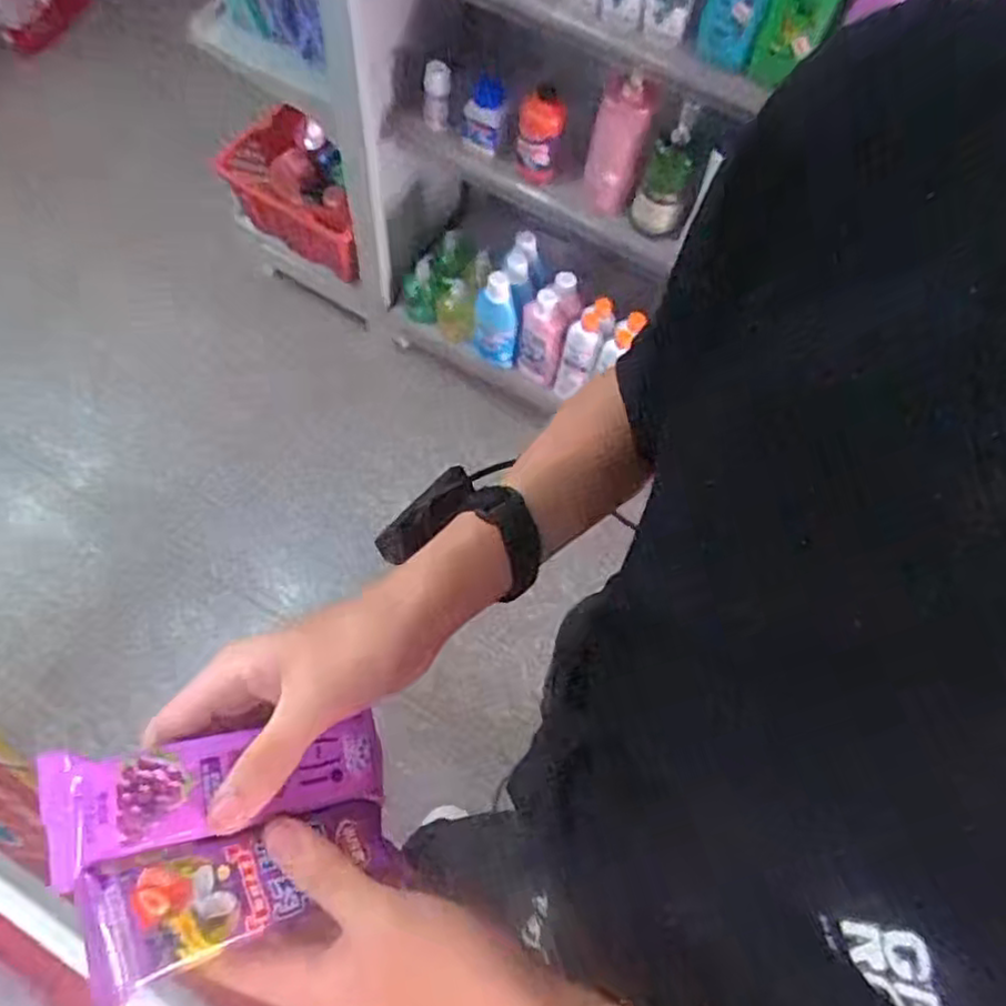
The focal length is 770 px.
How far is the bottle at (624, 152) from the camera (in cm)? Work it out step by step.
Edge pixels: (639, 72), (597, 211)
Physical size ~ 24.1 cm
Size in pixels = sqrt((639 - 597)**2 + (211 - 72)**2) = 145 px
Depth = focal length * physical size / size in pixels = 770 * 24.1 / 145 = 128.0 cm
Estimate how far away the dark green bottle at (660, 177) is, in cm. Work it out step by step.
Edge pixels: (693, 102), (646, 236)
Physical size ~ 23.0 cm
Size in pixels = sqrt((693 - 646)**2 + (236 - 102)**2) = 142 px
Depth = focal length * physical size / size in pixels = 770 * 23.0 / 142 = 124.7 cm
